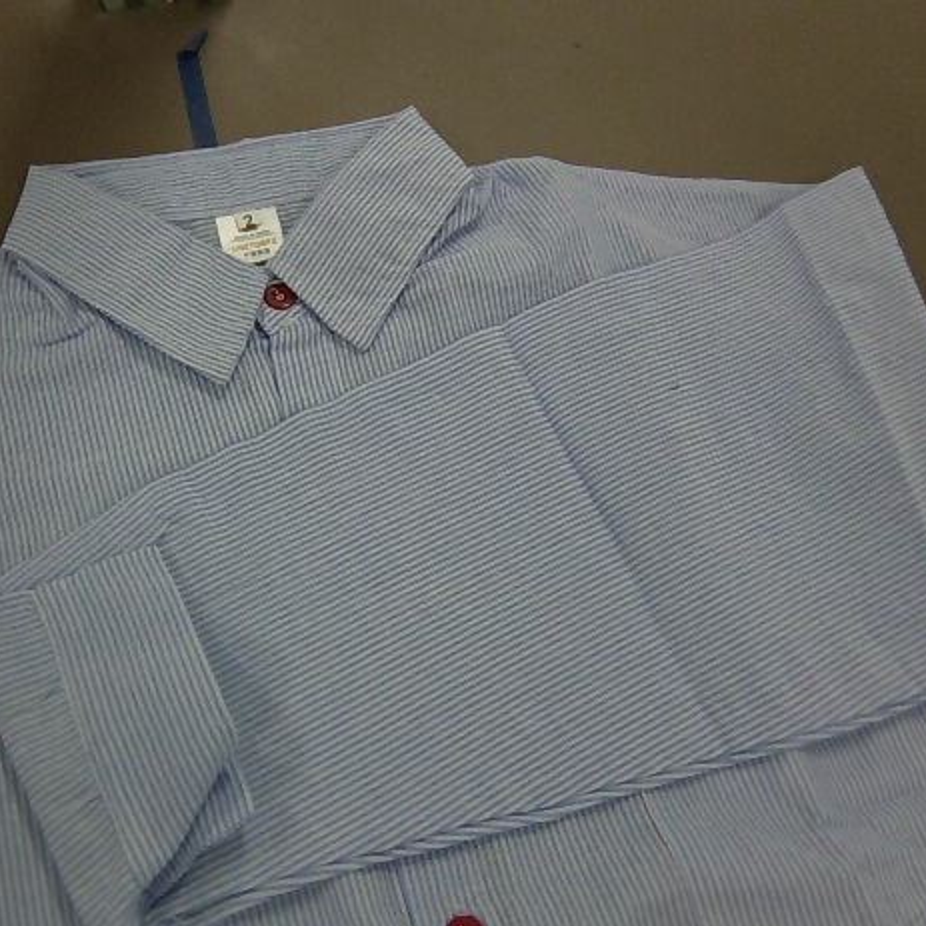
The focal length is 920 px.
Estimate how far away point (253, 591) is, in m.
0.32
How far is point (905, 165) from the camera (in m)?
0.44
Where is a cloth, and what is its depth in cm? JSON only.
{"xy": [579, 565], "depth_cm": 33.3}
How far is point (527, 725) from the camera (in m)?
0.31
